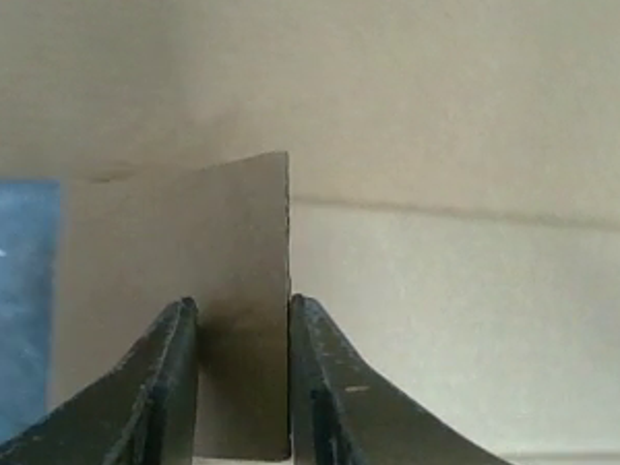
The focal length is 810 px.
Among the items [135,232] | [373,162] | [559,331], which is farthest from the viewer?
[559,331]

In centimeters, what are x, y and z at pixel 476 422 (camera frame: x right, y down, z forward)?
(4.0, 4.6, 20.1)

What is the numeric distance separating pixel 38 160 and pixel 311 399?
9.5 centimetres

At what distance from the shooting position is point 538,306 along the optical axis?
216 mm

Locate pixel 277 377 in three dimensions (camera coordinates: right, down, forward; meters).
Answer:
(-0.005, 0.024, 0.133)

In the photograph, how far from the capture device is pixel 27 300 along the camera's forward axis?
17.9 centimetres

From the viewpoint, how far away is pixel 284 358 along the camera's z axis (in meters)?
0.134

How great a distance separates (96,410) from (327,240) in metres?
0.114

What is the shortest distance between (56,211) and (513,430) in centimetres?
12.3

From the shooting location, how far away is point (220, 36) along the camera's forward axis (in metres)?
0.147

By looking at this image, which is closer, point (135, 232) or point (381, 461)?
point (381, 461)

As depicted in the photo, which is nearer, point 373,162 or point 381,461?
point 381,461

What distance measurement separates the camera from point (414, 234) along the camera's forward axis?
0.211m

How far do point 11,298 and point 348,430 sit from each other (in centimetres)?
11.3

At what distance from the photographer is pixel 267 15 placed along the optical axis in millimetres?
145

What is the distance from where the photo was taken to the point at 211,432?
0.139m

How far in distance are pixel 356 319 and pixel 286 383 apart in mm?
69

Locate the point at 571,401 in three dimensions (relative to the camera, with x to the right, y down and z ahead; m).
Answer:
(0.066, 0.043, 0.210)

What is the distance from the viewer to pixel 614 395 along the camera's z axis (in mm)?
214

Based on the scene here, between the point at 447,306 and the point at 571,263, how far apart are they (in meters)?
0.040

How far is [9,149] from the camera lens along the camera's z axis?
0.170 metres

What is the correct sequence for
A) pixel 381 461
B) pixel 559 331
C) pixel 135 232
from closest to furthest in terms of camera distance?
1. pixel 381 461
2. pixel 135 232
3. pixel 559 331
